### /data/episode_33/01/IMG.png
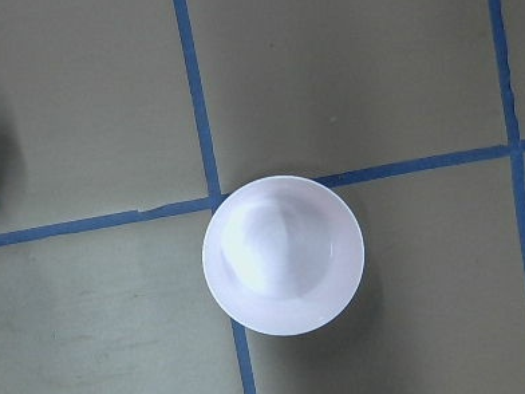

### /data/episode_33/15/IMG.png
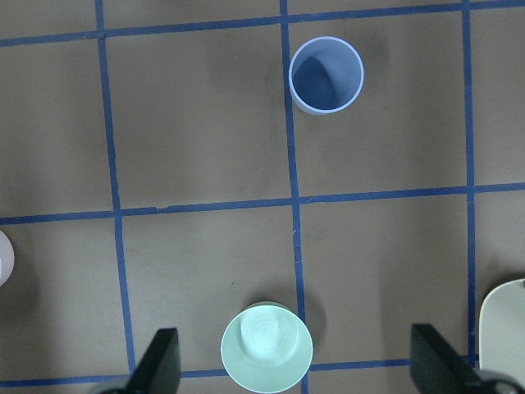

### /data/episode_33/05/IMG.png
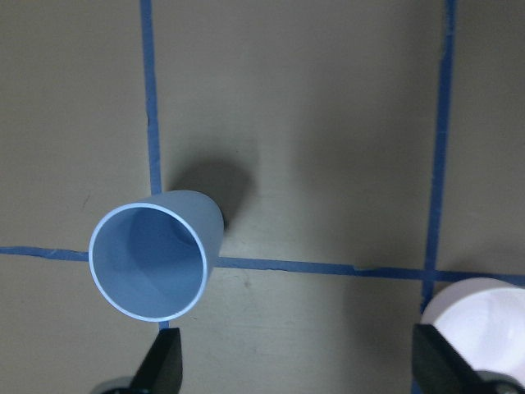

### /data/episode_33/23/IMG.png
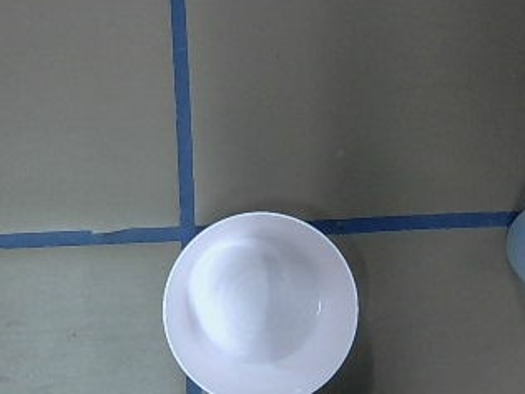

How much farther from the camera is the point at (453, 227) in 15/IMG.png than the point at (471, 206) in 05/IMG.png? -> 23.5 cm
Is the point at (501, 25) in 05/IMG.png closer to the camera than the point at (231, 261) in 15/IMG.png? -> Yes
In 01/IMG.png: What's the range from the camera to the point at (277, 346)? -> Approx. 50.9 cm
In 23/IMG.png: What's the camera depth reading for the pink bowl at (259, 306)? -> Approx. 51.3 cm
